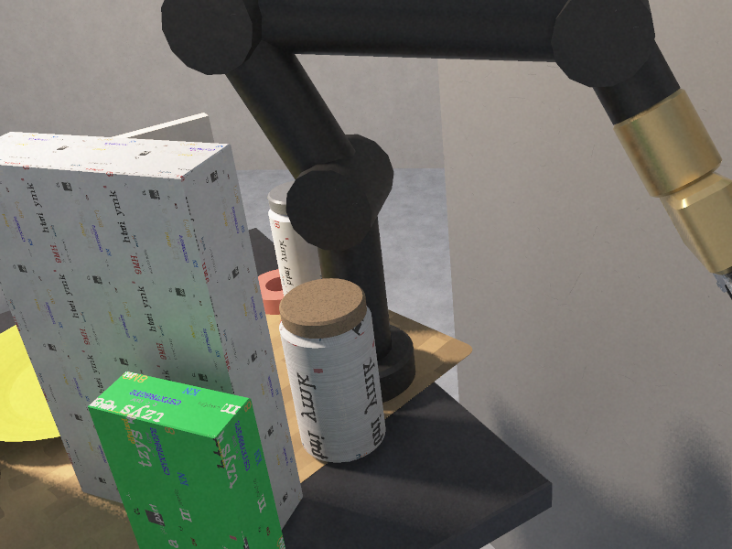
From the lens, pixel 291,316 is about twenty-three inches away.
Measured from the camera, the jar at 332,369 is twenty-three inches away.
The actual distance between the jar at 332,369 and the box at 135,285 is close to seven inches.
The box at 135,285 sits nineteen inches from the camera.
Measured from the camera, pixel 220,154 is eighteen inches away.
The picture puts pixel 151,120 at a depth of one hundred thirty-three inches.
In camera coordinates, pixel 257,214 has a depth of one hundred seventeen inches.
